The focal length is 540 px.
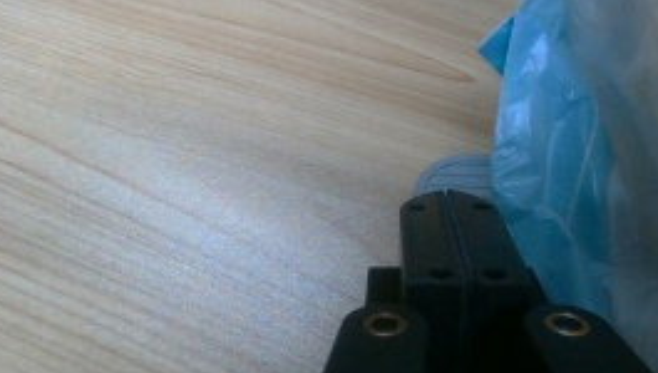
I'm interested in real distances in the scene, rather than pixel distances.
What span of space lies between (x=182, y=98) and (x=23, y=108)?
39 millimetres

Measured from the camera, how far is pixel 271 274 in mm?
123

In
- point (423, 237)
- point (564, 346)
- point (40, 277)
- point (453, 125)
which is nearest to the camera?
point (564, 346)

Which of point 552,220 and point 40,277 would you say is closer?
point 552,220

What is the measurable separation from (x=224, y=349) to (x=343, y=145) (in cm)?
5.9

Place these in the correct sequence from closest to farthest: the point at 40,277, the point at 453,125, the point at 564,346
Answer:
the point at 564,346 < the point at 40,277 < the point at 453,125

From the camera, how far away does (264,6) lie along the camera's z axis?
0.170 meters

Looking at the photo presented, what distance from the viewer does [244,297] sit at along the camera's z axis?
120 millimetres

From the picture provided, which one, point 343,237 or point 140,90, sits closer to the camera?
point 343,237

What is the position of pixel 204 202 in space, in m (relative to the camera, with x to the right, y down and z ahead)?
(-0.029, 0.004, 0.132)

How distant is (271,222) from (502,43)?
0.066 meters

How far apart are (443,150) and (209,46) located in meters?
0.073

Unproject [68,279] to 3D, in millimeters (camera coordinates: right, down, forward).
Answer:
(-56, 20, 121)

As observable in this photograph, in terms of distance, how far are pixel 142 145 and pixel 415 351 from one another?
0.101 m

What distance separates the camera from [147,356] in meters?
0.113

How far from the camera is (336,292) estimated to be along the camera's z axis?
12.1 cm

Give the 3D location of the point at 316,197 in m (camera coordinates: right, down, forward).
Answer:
(-0.003, 0.003, 0.134)

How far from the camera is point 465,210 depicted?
0.091m

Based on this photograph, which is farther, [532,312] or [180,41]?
[180,41]

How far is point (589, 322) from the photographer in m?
0.066

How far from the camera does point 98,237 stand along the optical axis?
0.127 metres

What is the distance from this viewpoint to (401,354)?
0.063 metres
